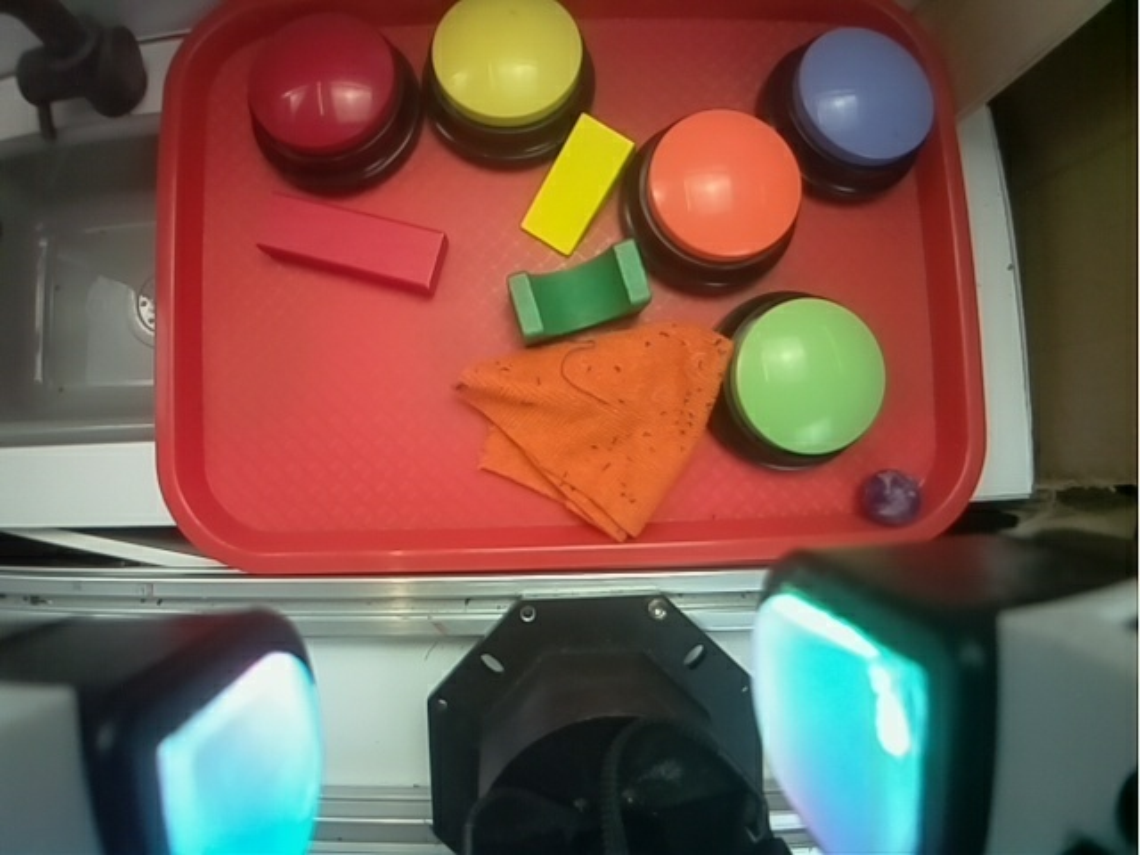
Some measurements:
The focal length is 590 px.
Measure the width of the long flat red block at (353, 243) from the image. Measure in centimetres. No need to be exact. 3 centimetres
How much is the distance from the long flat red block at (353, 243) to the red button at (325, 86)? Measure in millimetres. 71 millimetres
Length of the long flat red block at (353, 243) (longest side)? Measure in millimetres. 93 millimetres
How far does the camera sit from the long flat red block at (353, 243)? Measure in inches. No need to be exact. 11 inches
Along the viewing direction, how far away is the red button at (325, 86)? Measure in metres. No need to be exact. 0.26 metres
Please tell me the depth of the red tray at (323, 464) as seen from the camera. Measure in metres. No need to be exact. 0.29 metres
